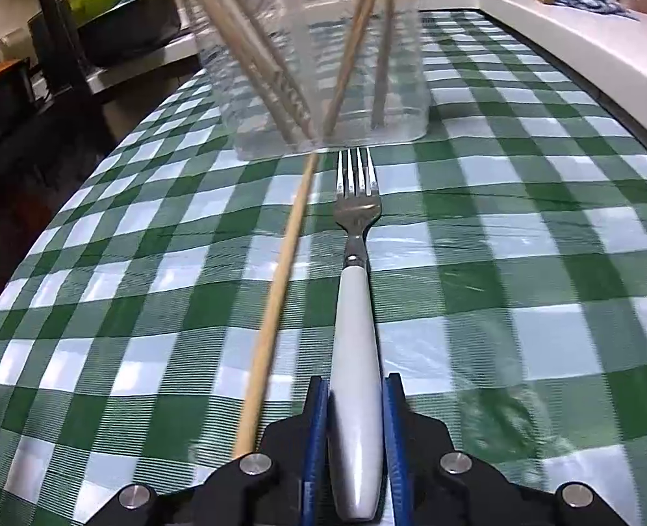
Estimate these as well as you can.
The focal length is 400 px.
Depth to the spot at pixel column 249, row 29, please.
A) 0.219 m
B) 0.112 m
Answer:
A)
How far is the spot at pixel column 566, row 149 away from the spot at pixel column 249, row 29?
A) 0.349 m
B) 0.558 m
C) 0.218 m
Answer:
C)
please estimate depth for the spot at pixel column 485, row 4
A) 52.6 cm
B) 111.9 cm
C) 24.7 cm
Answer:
A)
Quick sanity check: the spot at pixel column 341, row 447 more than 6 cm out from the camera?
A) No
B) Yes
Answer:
B)
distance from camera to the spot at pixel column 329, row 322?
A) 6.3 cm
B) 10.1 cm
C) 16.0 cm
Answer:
C)
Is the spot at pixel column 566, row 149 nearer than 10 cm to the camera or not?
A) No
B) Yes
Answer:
A)
